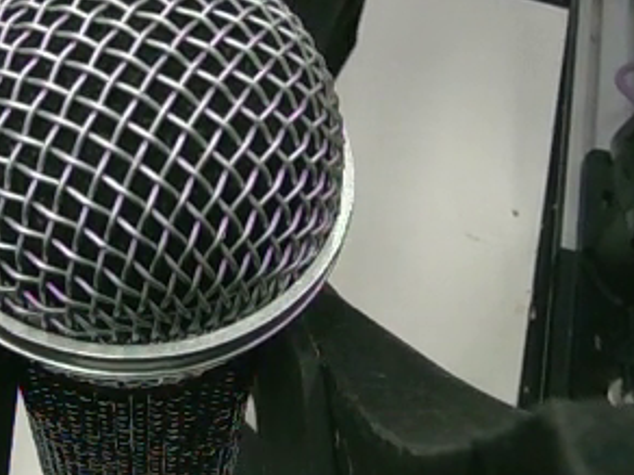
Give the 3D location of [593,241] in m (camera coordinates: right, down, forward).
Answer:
(0.182, 0.001, 0.605)

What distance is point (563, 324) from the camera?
0.578m

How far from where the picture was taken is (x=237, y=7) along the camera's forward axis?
9.1 cm

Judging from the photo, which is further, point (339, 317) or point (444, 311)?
point (444, 311)

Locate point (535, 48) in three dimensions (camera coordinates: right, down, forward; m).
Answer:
(0.175, -0.154, 0.711)

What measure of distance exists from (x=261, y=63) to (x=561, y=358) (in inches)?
19.95

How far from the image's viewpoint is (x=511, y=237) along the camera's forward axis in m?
0.614

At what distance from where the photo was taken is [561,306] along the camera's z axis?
0.586 meters

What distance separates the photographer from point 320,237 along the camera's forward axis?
9.9 cm

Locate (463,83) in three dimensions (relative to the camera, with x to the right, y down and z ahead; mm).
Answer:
(113, -121, 680)

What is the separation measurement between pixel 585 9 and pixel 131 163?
0.724 meters

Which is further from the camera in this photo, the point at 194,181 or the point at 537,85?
the point at 537,85

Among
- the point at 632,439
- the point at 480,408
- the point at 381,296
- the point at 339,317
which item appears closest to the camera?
the point at 632,439

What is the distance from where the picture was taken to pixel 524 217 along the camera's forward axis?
2.043 feet

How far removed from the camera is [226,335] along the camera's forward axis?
0.095 m

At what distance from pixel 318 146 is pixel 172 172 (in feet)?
0.064

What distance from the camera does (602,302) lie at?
0.585m

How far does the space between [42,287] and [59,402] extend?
33mm

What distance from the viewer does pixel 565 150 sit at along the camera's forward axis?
2.160 feet

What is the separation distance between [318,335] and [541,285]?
52.0 cm

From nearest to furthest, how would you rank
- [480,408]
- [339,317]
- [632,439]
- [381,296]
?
[632,439], [480,408], [339,317], [381,296]

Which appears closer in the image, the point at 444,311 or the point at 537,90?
the point at 444,311

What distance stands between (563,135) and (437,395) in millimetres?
626
